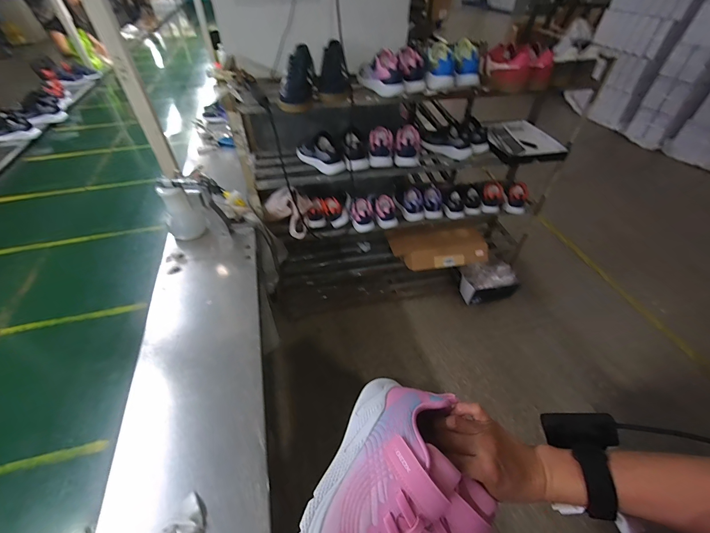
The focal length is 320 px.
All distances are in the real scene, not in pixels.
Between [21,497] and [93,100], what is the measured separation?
2429 millimetres

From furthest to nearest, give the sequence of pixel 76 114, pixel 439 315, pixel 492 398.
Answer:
1. pixel 76 114
2. pixel 439 315
3. pixel 492 398

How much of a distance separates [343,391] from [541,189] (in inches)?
47.34

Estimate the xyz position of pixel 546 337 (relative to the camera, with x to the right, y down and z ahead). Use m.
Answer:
(0.944, 0.348, 1.560)

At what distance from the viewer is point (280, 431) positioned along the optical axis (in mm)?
1245

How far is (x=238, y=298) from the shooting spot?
830mm

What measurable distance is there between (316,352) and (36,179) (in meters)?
1.361

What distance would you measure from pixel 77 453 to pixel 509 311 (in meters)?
1.586

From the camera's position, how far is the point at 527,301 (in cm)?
166.6

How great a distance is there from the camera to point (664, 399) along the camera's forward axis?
1.296 m

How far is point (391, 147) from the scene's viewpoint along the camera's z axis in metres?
1.089

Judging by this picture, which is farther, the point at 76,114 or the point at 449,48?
the point at 76,114

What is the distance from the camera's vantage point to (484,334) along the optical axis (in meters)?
1.521

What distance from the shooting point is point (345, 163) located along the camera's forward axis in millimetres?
1067

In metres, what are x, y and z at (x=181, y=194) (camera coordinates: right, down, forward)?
(-0.491, -0.203, 0.899)

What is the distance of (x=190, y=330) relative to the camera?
2.528 feet

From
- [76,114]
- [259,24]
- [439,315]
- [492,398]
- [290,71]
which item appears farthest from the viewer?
[76,114]

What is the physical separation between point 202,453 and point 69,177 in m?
1.407

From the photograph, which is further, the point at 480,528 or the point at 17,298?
the point at 17,298

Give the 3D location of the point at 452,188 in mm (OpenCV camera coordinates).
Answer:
(394, -316, 1289)

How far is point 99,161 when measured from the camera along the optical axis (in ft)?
4.699

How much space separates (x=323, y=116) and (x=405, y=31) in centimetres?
40.6
